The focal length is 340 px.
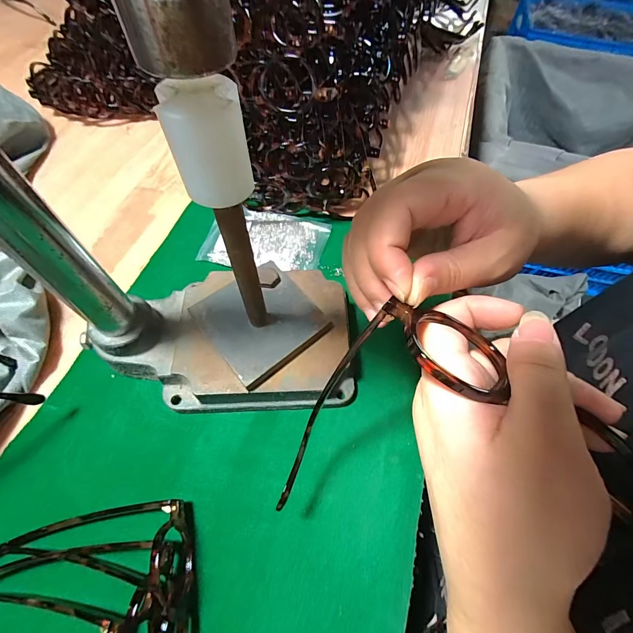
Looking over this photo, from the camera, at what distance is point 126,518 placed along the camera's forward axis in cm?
23.3

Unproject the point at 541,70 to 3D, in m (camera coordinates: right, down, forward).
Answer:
(0.579, -0.633, 0.872)

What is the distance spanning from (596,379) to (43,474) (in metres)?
0.364

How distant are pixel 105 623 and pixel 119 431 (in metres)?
0.112

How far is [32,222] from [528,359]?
0.228 meters

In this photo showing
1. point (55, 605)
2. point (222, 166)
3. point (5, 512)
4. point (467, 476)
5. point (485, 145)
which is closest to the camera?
point (467, 476)

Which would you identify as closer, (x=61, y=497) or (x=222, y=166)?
(x=222, y=166)

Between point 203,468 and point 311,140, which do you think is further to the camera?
point 311,140

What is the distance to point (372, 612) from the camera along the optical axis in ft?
0.669

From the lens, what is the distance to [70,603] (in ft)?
0.677

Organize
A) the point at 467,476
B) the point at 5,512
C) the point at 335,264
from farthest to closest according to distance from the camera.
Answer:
the point at 335,264 → the point at 5,512 → the point at 467,476

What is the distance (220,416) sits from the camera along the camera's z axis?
10.43 inches

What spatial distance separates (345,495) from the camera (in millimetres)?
238

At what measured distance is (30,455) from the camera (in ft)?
0.823

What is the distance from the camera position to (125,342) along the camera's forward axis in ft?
0.811

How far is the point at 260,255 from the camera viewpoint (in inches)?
13.25

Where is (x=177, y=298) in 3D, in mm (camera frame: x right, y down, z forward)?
(-114, -14, 286)

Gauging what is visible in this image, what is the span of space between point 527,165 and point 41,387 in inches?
31.20

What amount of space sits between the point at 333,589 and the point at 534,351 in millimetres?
192

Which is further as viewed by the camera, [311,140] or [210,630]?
[311,140]

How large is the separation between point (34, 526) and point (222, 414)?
129mm

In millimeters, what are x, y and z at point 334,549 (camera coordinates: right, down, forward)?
(12, 153, 222)

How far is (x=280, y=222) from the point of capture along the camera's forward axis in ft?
1.187
